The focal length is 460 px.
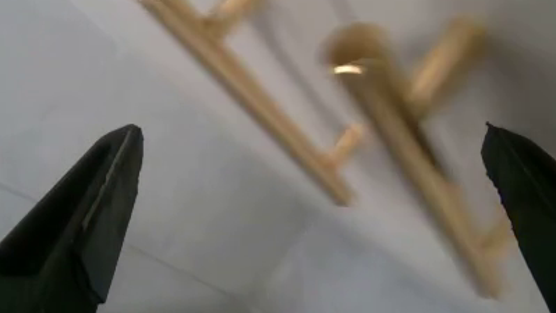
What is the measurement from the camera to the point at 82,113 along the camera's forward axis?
1.879 feet

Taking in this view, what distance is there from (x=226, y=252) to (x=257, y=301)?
0.531 feet

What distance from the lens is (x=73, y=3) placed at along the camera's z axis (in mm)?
504

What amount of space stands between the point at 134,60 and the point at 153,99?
60mm

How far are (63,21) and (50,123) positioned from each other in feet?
0.408

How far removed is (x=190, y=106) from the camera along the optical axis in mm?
648

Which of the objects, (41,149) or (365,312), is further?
(365,312)

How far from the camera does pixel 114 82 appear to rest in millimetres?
577

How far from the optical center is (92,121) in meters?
0.585

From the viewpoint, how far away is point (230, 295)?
0.873 meters

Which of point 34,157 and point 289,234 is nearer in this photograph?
point 34,157

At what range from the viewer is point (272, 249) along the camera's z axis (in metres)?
0.889

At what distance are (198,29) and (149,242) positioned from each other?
61.1cm

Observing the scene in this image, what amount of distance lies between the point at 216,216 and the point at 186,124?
18.8 centimetres

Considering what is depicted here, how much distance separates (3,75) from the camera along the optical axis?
1.664ft

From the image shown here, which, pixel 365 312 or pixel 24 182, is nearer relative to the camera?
pixel 24 182

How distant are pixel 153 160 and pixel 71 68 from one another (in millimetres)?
173

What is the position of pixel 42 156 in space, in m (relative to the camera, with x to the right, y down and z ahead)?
(-0.292, 0.000, 0.569)

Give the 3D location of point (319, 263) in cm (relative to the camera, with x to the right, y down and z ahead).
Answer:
(8.8, 22.5, 96.4)

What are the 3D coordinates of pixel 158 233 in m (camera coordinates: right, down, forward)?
(-0.188, 0.120, 0.720)

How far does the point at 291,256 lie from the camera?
36.58 inches
